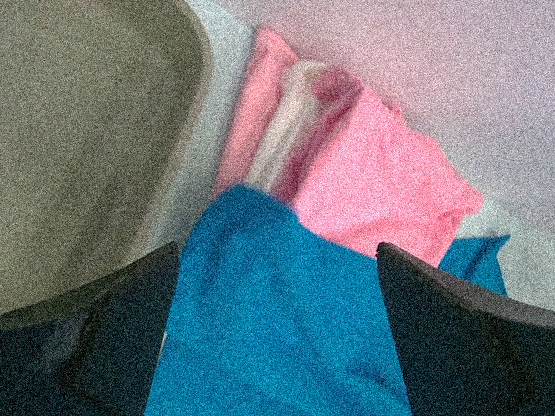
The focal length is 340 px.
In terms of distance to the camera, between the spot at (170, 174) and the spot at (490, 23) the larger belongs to the spot at (490, 23).
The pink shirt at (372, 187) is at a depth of 0.308 m.
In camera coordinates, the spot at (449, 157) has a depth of 0.491 m.
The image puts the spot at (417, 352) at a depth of 0.107 m.
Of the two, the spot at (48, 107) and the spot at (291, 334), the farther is the spot at (291, 334).
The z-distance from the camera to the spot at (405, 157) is 0.320 m.
